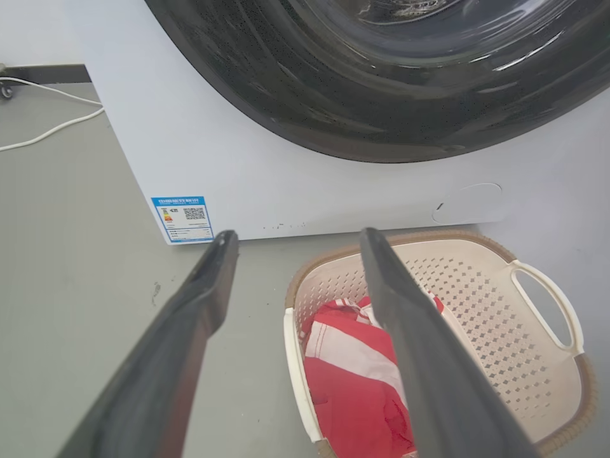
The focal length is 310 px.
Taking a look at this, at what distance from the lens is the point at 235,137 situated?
0.360 meters

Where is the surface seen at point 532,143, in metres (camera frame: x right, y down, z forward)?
(0.337, -0.126, 0.446)

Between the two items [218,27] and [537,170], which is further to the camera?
[537,170]

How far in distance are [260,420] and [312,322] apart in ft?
0.481

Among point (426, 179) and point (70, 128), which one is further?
point (70, 128)

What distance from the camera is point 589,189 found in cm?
70.3

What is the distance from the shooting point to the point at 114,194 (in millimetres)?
637

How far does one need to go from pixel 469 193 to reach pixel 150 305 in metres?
0.562

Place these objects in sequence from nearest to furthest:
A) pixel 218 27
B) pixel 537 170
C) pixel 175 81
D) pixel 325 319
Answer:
1. pixel 218 27
2. pixel 175 81
3. pixel 325 319
4. pixel 537 170

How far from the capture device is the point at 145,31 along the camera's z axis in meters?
0.252

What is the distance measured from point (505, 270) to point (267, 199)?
1.122 ft

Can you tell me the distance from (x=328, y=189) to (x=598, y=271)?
1.821 feet

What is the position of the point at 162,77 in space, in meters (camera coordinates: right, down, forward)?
(-0.135, -0.144, 0.289)

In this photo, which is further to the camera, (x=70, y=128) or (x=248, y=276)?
(x=70, y=128)

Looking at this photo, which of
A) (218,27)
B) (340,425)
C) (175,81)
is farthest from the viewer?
(340,425)

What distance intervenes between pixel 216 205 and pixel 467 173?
38.9cm

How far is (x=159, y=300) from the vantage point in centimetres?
50.8

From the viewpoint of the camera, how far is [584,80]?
30.4cm

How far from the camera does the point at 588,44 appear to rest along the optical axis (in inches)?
11.08

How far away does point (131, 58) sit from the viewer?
0.271m

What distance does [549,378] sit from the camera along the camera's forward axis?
344 mm

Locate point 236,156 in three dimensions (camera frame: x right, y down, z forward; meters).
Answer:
(-0.084, -0.091, 0.385)

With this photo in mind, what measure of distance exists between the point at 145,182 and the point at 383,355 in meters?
0.373
